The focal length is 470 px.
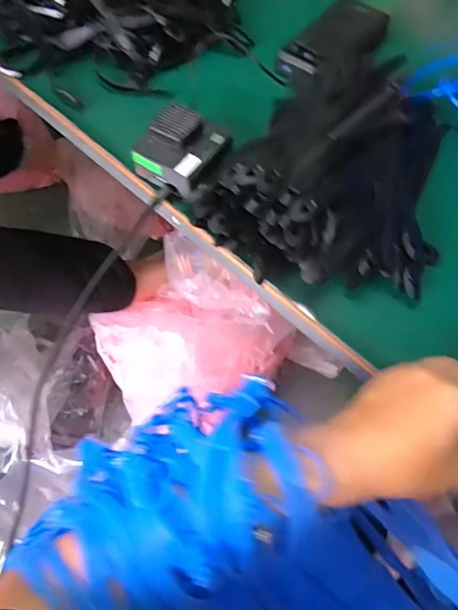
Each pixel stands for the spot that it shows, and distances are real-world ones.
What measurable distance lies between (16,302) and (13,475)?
1.065 ft

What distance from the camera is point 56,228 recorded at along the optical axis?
1362mm

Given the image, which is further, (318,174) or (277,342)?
(277,342)

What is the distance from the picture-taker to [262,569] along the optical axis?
0.400 meters

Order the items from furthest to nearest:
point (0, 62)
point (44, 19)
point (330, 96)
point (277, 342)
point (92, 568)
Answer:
point (277, 342) → point (44, 19) → point (0, 62) → point (330, 96) → point (92, 568)

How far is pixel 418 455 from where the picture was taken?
254 millimetres

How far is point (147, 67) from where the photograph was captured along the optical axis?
1.747 ft

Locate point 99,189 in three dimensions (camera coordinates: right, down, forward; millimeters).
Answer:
(-352, -315, 1275)

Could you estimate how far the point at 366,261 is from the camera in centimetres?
38.2

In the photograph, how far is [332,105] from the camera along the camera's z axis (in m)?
0.419

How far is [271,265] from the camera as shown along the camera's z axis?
41.3 cm

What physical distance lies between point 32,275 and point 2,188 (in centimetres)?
63.4

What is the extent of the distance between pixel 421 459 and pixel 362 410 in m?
0.042

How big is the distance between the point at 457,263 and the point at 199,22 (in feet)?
1.277

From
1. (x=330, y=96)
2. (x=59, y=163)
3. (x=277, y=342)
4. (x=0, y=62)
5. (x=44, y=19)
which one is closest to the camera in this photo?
(x=330, y=96)

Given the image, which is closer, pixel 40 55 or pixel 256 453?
pixel 256 453

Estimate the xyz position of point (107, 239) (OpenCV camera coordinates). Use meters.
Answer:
(-0.312, -0.170, 1.202)

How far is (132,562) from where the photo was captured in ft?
0.844

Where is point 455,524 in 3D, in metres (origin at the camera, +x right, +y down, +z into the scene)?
(0.389, 0.378, 0.803)

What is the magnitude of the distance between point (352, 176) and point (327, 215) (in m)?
0.049

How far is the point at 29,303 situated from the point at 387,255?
60.2 cm

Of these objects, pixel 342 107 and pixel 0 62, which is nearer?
pixel 342 107

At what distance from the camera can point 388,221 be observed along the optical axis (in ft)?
1.312
